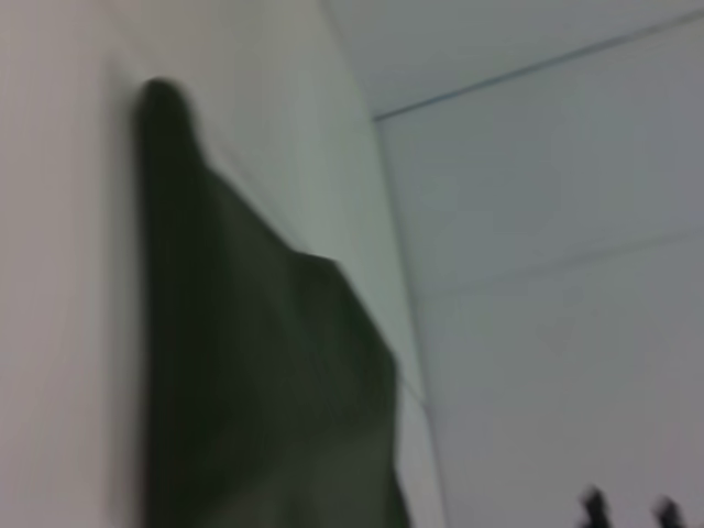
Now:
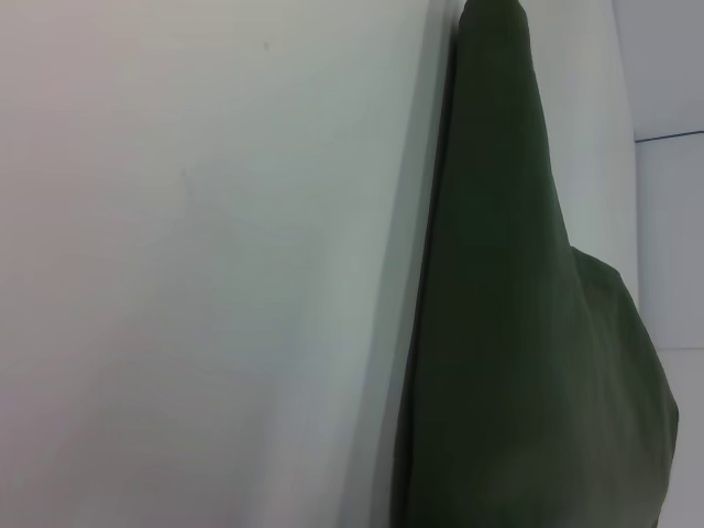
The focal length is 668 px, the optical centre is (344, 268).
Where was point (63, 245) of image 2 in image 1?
out of view
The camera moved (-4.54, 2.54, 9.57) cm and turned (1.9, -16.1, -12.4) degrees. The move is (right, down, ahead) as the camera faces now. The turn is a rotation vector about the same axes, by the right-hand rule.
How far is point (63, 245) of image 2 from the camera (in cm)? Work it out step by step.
Same point in image 1: out of view, so can't triangulate
Estimated depth ≈ 10.1 cm
